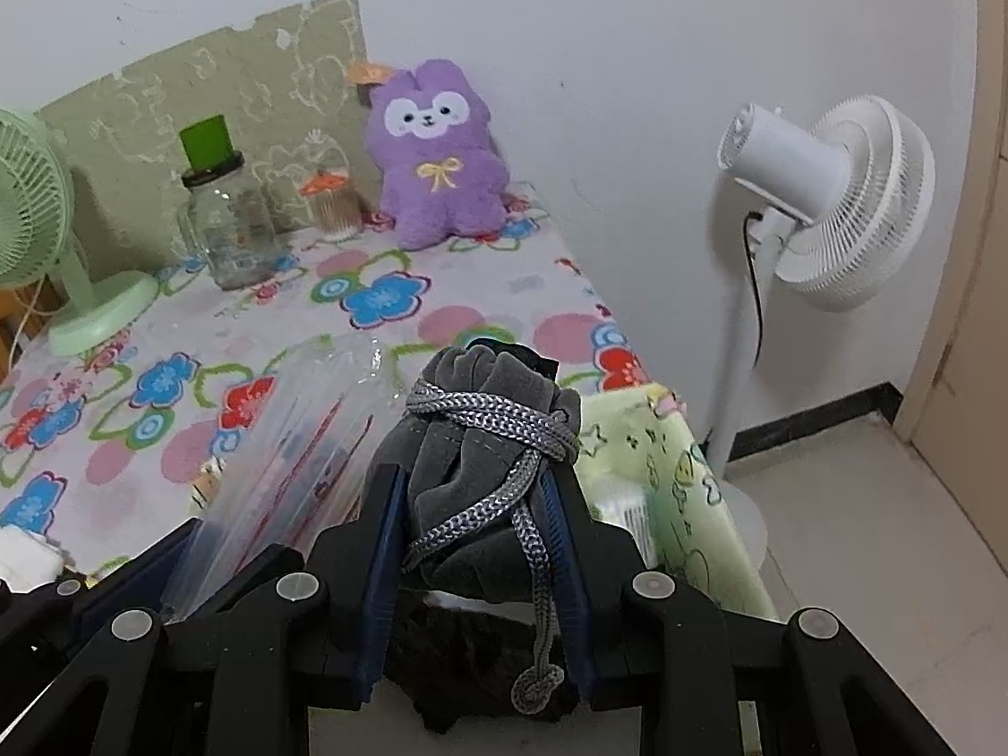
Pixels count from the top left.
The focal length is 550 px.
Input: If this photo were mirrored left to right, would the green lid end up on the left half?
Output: No.
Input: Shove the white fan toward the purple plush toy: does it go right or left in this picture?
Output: Left.
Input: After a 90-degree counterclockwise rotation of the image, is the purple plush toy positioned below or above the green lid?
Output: Above.
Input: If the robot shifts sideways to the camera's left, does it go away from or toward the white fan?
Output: Away from.
